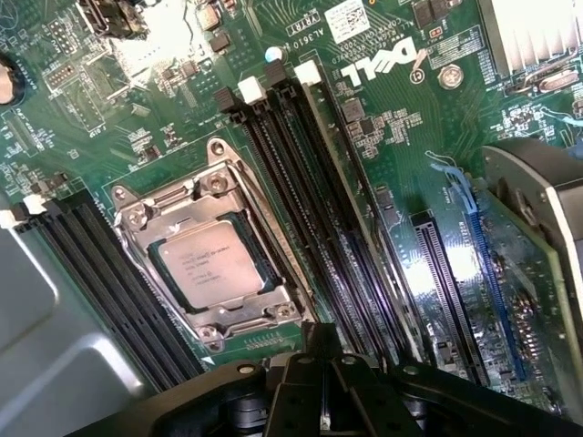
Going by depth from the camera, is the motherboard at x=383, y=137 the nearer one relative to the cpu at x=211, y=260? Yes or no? Yes.
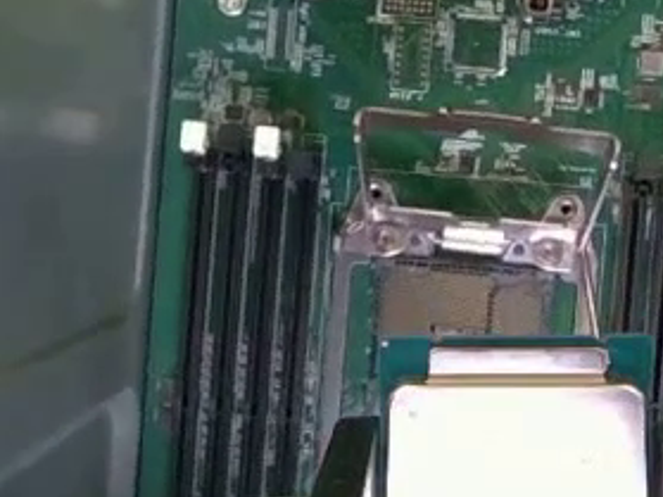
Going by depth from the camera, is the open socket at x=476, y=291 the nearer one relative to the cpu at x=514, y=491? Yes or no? No.
